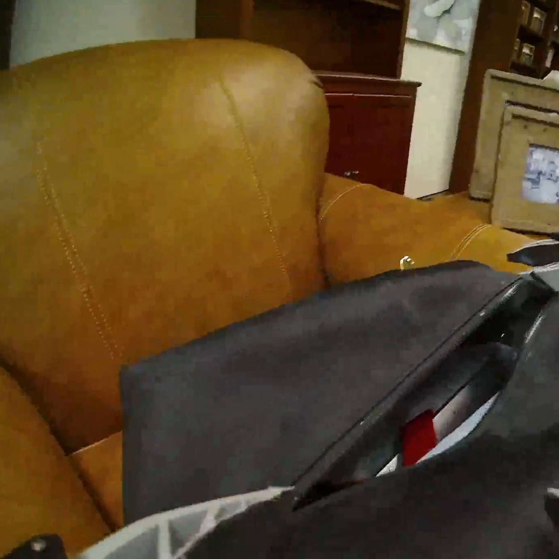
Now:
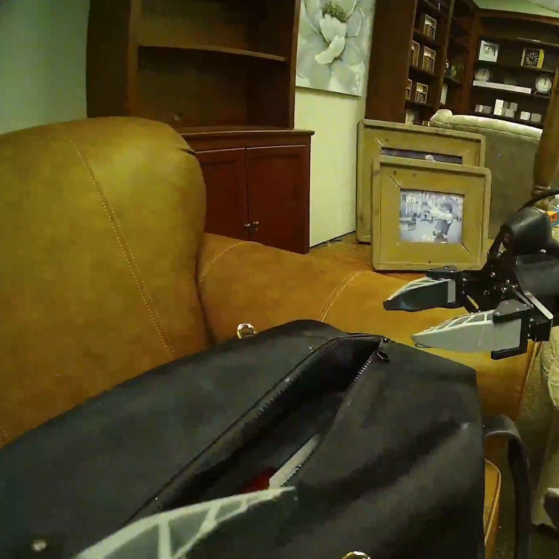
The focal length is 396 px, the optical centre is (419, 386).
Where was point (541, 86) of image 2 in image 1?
out of view
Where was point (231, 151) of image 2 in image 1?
[340, 96]
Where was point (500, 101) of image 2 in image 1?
out of view
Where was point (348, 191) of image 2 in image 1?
[443, 149]
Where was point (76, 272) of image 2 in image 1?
[206, 191]
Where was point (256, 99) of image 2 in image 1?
[362, 46]
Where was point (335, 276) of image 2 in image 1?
[463, 226]
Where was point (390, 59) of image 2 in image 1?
[499, 17]
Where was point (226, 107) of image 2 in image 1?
[333, 52]
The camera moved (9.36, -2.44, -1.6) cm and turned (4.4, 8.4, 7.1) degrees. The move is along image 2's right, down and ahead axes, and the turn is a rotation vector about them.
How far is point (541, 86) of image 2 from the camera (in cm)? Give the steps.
Match in image 1: out of view, so can't triangulate
Depth by eye ≈ 342.8 cm
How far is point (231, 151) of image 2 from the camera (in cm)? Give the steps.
Match in image 1: (340, 96)
Lens distortion: too large to triangulate
Depth by eye ≈ 140.5 cm
